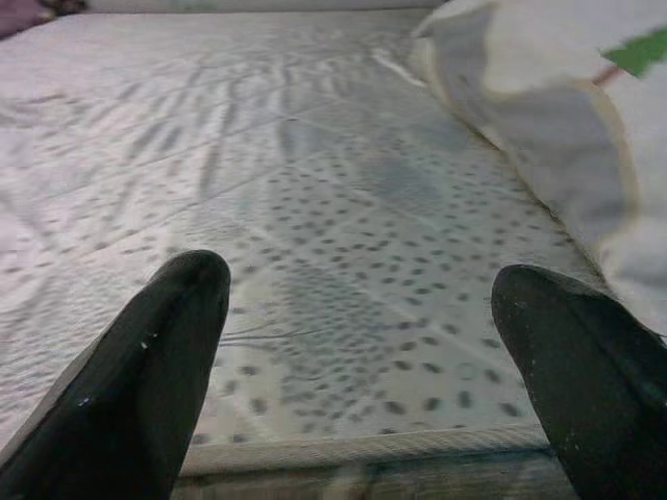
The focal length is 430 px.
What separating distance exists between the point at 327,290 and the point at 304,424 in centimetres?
9.0

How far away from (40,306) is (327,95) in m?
0.459

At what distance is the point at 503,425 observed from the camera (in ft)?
0.627

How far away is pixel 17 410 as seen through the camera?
195 millimetres

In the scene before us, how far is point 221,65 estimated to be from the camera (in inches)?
28.82

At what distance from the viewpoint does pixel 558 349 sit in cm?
7.8

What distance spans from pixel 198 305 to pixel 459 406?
15.7cm

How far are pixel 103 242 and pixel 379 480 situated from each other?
243 mm

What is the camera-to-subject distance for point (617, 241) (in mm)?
266

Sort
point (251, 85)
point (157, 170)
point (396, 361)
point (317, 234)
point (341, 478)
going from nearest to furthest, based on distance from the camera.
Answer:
1. point (341, 478)
2. point (396, 361)
3. point (317, 234)
4. point (157, 170)
5. point (251, 85)

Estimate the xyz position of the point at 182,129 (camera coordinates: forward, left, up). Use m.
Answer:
(0.479, 0.174, 0.136)

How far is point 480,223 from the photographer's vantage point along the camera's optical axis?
33.2 cm

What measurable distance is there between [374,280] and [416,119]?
0.323 metres

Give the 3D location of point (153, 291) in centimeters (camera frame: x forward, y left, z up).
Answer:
(7.7, 3.3, -0.8)

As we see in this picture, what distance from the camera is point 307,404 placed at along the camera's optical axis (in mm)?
198

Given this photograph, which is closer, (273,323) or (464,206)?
(273,323)

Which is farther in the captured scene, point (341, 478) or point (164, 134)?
point (164, 134)

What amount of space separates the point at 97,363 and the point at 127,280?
8.93 inches

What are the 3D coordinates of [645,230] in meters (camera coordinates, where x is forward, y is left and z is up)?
(0.247, -0.181, 0.011)

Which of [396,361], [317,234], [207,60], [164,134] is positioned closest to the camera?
[396,361]

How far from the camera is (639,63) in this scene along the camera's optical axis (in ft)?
0.902

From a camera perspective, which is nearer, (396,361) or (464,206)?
(396,361)

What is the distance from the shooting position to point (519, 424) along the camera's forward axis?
0.192 meters
